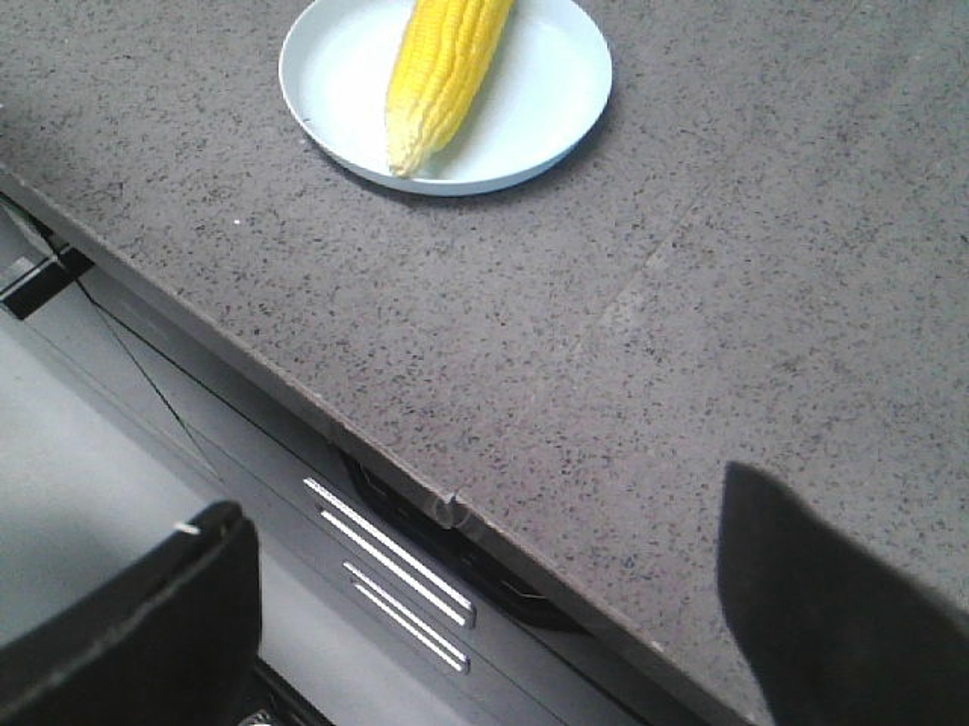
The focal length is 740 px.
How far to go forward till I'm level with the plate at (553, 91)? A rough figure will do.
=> Approximately 358 millimetres.
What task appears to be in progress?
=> Handling corn on a plate.
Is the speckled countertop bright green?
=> No, it is grey.
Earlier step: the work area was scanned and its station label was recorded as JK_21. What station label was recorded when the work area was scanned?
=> The recorded station label was JK_21.
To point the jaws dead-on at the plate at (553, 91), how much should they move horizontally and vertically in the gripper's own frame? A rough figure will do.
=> Right by 37 millimetres, up by 57 millimetres.
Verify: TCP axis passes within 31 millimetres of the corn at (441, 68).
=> No.
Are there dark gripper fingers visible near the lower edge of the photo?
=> Yes, two dark gripper fingers are visible near the lower edge.
